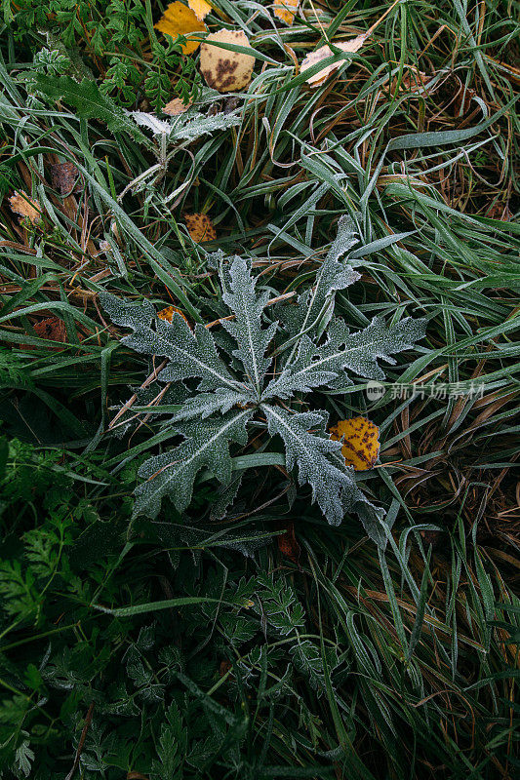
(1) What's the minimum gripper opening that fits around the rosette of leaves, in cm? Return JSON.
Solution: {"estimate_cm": 27.1}
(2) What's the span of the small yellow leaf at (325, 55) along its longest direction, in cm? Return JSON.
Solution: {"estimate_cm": 7.0}
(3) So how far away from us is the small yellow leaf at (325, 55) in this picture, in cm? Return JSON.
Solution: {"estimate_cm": 55.2}
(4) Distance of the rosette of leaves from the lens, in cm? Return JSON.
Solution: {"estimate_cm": 50.9}
